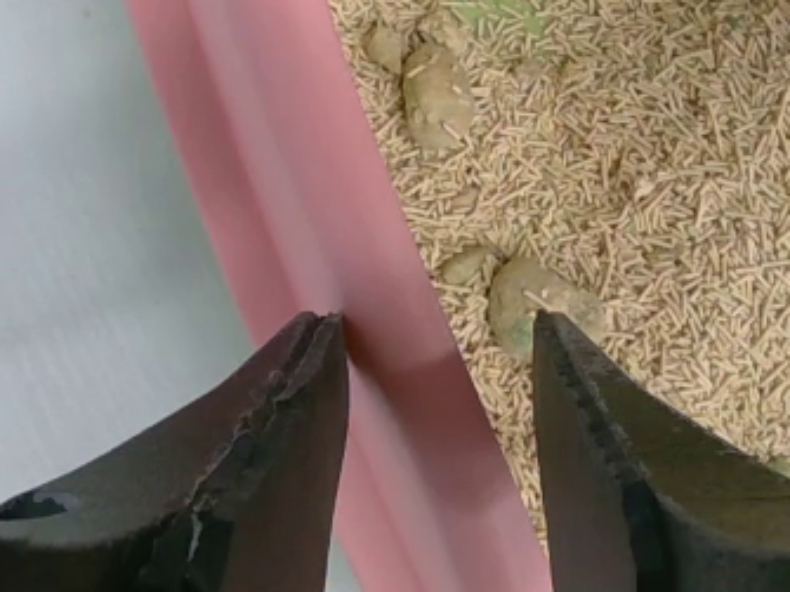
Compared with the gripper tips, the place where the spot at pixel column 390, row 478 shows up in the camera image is lower.
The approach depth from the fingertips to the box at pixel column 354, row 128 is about 13 millimeters.
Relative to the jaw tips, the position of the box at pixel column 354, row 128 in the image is higher.
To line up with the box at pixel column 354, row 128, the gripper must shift left.
